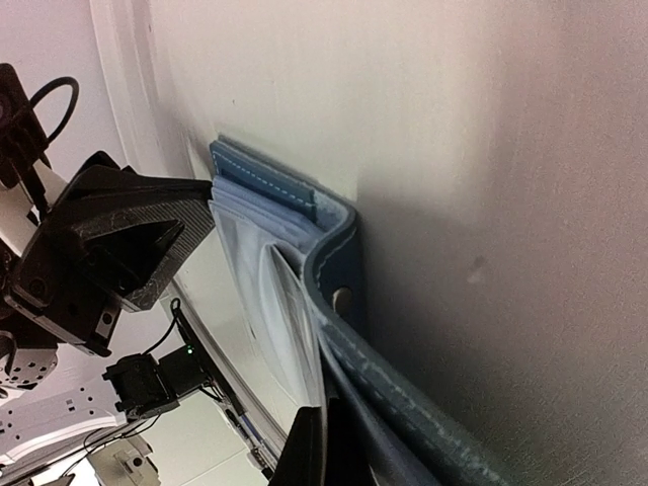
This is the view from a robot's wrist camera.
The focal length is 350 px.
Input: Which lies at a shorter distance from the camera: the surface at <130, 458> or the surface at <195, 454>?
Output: The surface at <130, 458>.
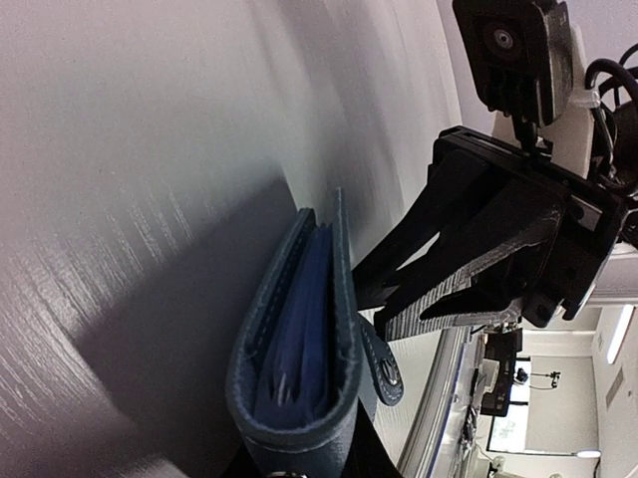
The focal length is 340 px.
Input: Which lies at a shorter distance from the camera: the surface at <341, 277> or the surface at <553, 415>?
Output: The surface at <341, 277>.
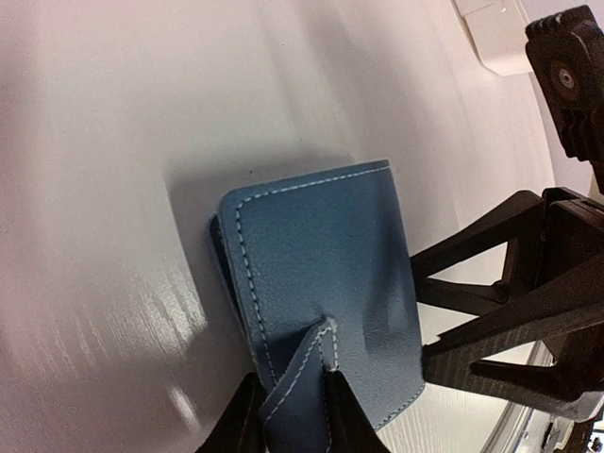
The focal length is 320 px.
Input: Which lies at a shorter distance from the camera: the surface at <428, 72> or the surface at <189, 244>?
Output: The surface at <189, 244>.
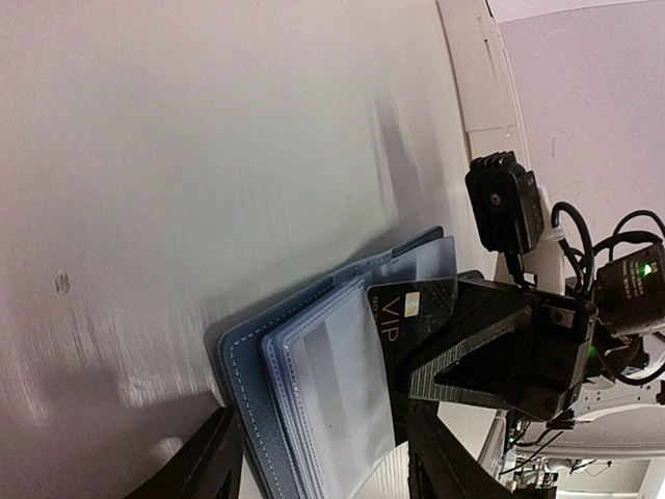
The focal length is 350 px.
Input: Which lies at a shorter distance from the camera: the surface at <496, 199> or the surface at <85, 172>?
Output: The surface at <85, 172>.
